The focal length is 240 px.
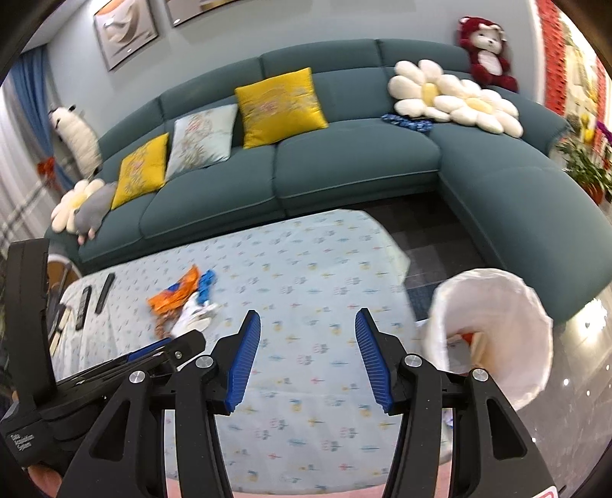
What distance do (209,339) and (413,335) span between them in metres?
0.349

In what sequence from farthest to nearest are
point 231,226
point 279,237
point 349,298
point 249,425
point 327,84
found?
point 327,84, point 231,226, point 279,237, point 349,298, point 249,425

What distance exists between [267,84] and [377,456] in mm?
1440

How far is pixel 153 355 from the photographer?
11.0cm

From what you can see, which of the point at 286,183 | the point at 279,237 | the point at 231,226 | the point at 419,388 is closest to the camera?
the point at 419,388

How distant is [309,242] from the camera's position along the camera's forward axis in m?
0.501

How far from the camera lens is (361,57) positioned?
1011 millimetres

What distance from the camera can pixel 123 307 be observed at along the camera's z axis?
1.600ft

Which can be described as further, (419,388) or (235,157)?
(235,157)

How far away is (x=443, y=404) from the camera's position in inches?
2.56

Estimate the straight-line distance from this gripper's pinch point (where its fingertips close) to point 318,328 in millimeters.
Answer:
251

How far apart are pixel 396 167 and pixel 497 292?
646 millimetres

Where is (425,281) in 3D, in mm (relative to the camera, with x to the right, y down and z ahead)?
(471, 95, 861)

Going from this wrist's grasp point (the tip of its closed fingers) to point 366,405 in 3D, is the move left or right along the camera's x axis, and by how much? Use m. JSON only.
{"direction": "right", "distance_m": 0.079}

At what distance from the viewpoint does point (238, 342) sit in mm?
93

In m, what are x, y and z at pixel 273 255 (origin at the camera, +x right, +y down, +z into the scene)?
(-0.072, -0.004, 0.498)

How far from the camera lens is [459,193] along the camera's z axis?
695 mm

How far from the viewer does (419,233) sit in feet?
3.382

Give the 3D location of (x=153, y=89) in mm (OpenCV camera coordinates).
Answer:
(-1062, -1162, 1063)

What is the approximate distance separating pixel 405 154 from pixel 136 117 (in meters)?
1.700

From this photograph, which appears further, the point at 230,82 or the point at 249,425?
the point at 230,82

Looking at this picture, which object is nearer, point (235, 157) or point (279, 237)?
point (279, 237)

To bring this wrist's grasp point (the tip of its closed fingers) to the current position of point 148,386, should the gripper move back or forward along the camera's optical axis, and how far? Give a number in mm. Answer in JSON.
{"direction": "back", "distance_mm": 67}

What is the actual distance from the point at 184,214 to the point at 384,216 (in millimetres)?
943

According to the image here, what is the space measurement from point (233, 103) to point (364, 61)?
818 mm

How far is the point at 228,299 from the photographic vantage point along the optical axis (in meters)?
0.444

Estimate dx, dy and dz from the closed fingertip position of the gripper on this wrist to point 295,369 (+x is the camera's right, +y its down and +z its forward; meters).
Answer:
(-0.019, 0.131, 0.198)
